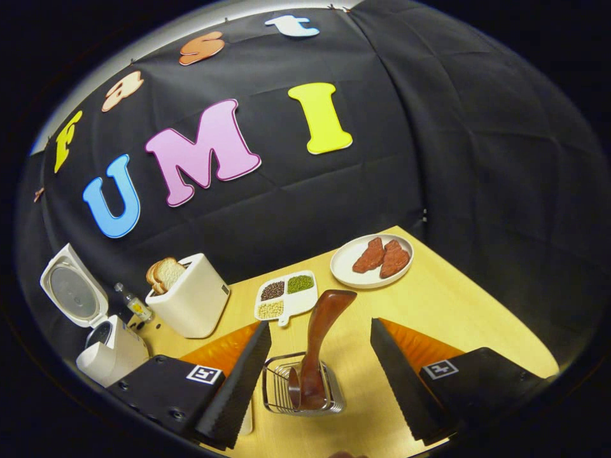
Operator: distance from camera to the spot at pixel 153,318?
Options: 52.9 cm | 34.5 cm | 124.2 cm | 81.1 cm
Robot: 52.9 cm
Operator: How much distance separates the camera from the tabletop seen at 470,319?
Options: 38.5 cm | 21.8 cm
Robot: 21.8 cm
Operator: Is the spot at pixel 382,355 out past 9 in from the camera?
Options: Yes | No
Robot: No
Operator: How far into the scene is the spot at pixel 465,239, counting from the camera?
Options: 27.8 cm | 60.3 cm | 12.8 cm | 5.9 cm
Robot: 60.3 cm
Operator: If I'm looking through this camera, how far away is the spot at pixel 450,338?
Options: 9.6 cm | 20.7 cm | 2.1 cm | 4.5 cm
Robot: 20.7 cm
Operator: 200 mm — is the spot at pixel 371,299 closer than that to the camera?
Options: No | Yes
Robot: No
